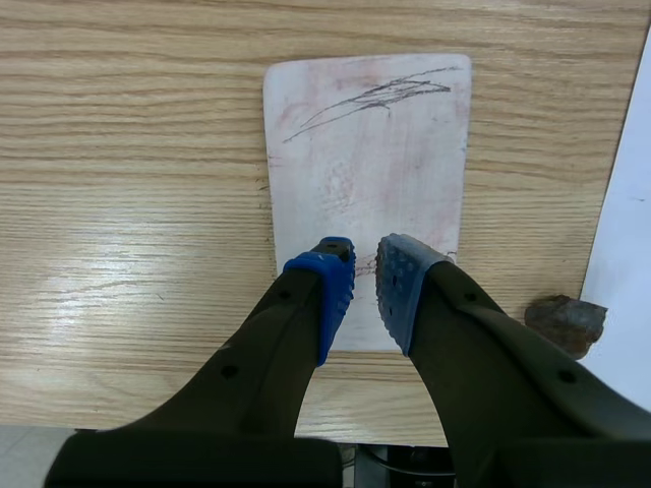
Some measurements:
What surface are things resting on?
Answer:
A light wood-grain tabletop.
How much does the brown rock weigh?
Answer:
Can't tell from the photo.
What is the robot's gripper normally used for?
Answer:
Grasping and holding objects.
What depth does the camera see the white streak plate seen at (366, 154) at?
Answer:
~4.5 in
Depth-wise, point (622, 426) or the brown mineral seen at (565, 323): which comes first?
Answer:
point (622, 426)
